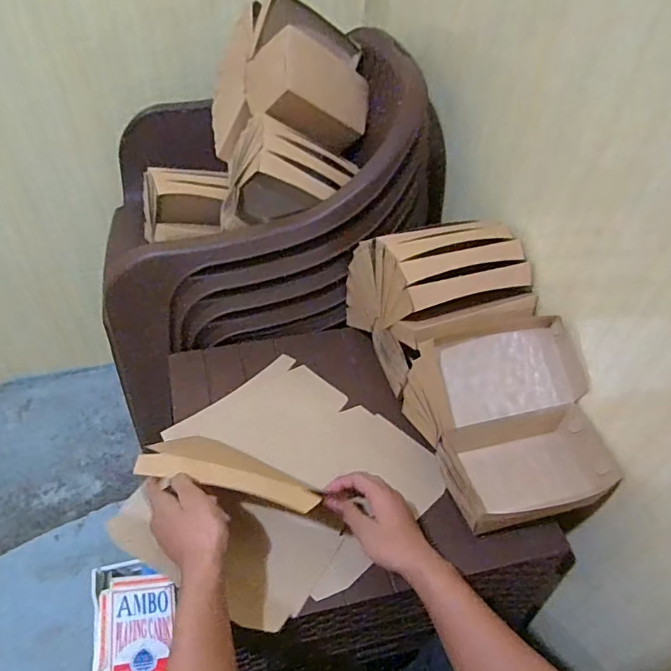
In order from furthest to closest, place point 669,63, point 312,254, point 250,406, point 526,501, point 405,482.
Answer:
point 312,254 → point 250,406 → point 405,482 → point 526,501 → point 669,63

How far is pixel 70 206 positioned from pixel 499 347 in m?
1.174

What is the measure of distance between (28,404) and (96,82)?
89.0cm

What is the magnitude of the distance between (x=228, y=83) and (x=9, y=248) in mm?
839

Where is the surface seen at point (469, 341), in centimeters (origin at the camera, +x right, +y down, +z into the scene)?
(16.8, 1.7, 65.8)

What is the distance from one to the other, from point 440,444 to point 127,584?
77.4cm

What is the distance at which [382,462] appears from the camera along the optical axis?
2.274ft

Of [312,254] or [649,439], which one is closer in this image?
[649,439]

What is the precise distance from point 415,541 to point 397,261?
0.348 meters

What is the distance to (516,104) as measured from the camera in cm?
76.5

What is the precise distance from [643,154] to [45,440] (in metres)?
1.484

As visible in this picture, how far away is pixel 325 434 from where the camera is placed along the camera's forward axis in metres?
0.725

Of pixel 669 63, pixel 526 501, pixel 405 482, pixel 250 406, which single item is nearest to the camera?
pixel 669 63

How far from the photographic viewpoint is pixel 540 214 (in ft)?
2.370

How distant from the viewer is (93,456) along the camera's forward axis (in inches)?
54.21

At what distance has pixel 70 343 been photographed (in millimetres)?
1581

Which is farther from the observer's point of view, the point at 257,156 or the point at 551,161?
the point at 257,156

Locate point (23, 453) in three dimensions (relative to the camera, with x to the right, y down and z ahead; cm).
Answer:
(-85.9, 33.6, 136.3)

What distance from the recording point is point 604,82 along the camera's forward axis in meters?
0.616

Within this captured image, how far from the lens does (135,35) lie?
1.200 meters

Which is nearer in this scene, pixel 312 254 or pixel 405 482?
pixel 405 482

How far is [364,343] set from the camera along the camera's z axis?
84.9 centimetres

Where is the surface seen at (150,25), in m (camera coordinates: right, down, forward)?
(-0.383, -0.615, 1.193)
